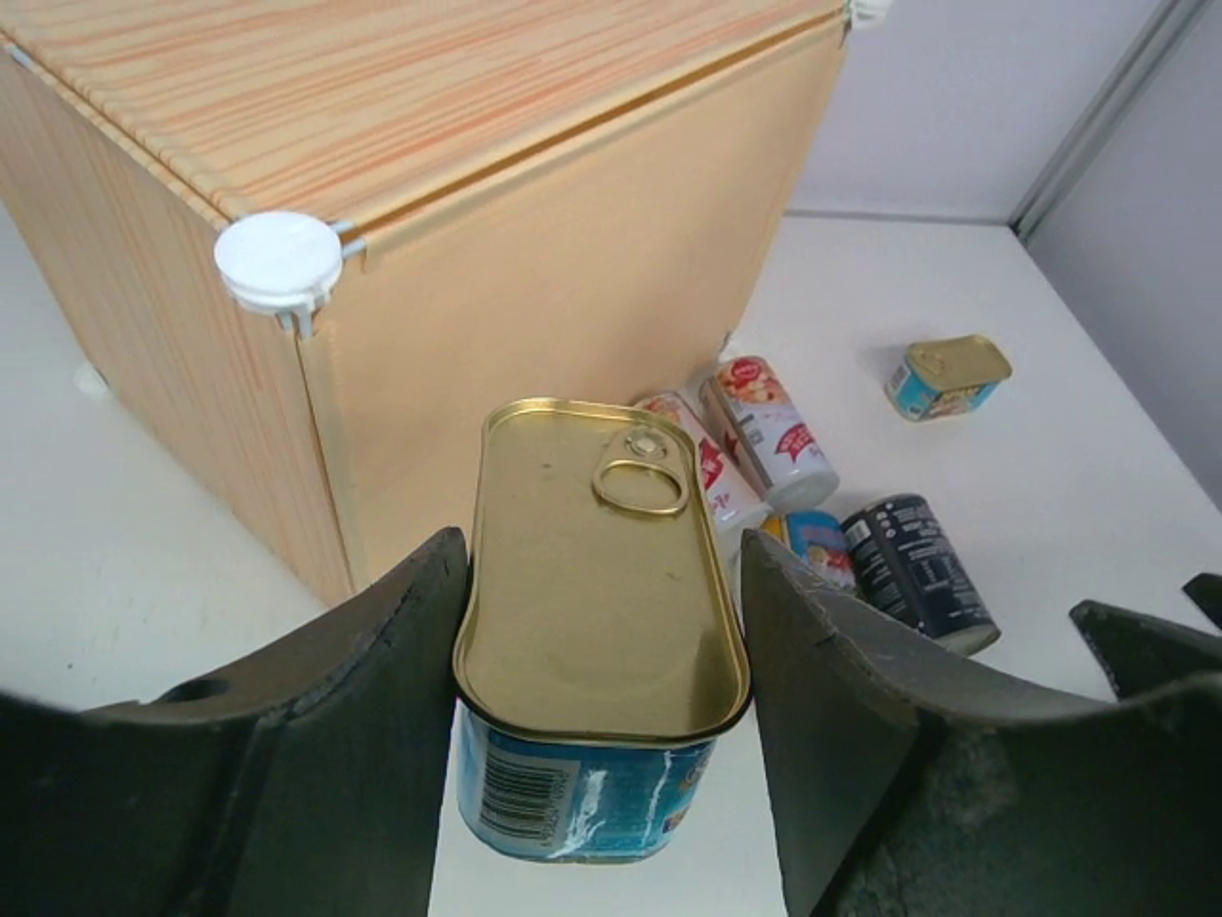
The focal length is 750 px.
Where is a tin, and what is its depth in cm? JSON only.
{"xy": [600, 658], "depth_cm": 12.9}
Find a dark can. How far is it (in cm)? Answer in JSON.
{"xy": [905, 562], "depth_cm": 50.5}
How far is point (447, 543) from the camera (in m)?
0.135
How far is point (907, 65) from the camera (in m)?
0.759
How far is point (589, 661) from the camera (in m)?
0.129
